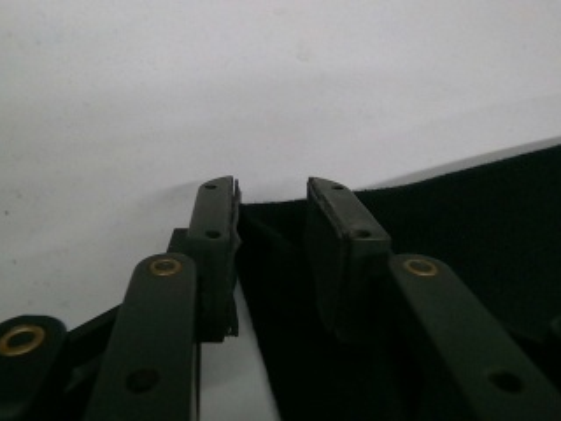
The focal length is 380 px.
- Relative to the camera, is point (288, 348) farther off than point (440, 30)?
- no
- Find the distance between the spot near (488, 202) and point (83, 153). (in cm) Reply in plain English.
- Best guess: 12.8 centimeters.
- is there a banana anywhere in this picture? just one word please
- no
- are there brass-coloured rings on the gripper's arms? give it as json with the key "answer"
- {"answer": "yes"}
- Where along the depth axis is the spot near (488, 202), counting from the camera, in cm? Reply in plain English.
- 12.9 centimeters or so.
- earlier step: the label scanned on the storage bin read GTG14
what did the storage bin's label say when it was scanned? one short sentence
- the bin's label read GTG14.
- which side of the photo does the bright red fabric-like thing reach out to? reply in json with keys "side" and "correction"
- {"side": "right", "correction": "it's black or very dark, not bright red"}
